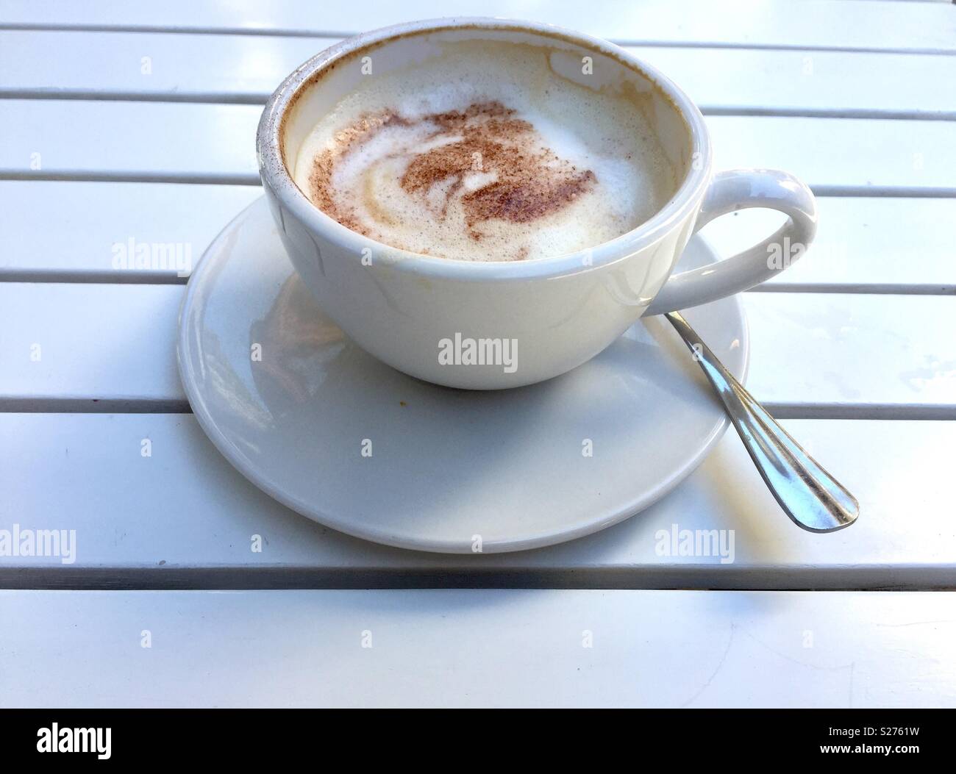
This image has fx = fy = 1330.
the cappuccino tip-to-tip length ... 10.2 centimeters
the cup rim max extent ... 10.4 centimeters
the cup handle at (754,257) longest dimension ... 5.0 centimeters
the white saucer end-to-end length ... 12.7 centimeters
